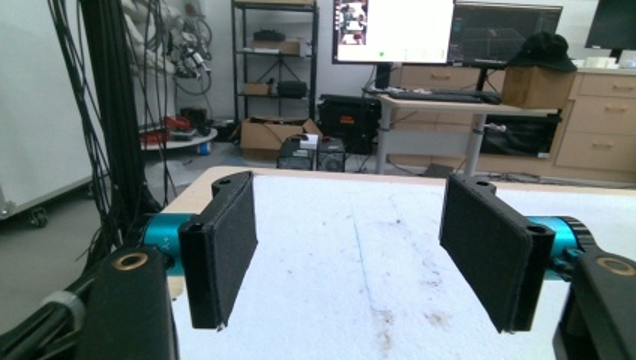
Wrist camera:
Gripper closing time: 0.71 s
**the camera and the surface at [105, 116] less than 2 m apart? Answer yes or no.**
yes

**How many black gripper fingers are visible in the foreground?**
Two gripper fingers

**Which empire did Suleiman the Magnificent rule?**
The Ottoman Empire

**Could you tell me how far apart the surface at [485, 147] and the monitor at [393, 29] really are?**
1.49 m

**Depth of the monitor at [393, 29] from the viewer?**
1.66 m

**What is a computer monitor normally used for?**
A computer monitor is normally used for displaying visual output from a computer.

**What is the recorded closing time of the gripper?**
0.71 s

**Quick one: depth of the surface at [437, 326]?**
0.22 m

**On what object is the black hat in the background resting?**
The black hat is resting on a brown box.

